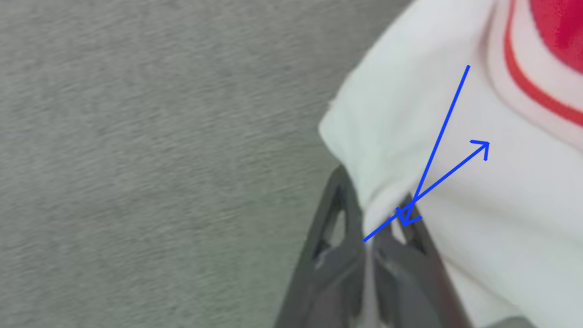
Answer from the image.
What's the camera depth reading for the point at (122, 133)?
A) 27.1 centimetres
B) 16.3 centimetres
B
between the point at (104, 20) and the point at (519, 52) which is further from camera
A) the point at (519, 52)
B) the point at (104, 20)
B
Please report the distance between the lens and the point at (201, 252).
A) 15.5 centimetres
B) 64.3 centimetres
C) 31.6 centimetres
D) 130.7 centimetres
A
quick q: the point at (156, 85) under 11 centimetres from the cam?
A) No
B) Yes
A
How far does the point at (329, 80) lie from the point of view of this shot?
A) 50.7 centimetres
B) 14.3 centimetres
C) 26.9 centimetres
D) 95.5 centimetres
B
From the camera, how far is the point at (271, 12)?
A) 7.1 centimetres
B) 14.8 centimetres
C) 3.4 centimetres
B
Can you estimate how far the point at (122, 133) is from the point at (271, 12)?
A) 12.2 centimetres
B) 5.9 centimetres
B
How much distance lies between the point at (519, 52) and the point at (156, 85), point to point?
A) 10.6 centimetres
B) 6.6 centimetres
A
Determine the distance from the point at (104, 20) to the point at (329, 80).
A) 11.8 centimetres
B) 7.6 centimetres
B
